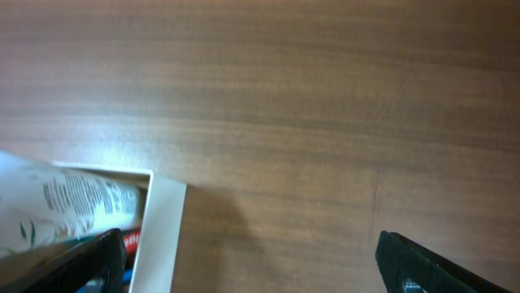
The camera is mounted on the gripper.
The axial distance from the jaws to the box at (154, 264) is 129mm.
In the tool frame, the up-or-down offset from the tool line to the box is 159mm down.
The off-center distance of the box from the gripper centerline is 110mm to the left.
